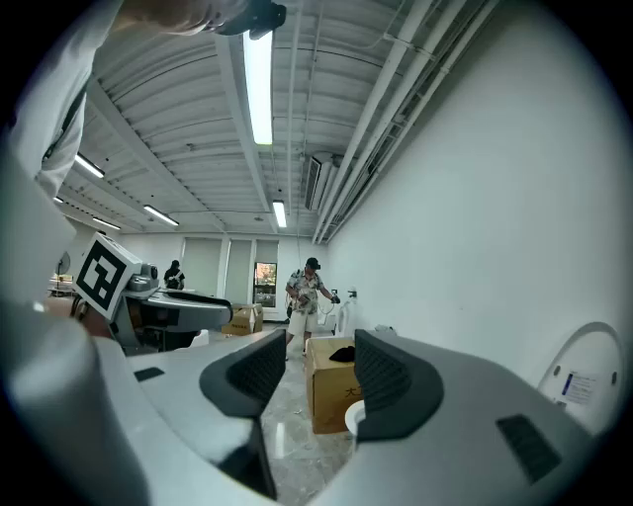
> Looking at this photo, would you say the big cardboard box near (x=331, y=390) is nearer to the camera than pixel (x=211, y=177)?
yep
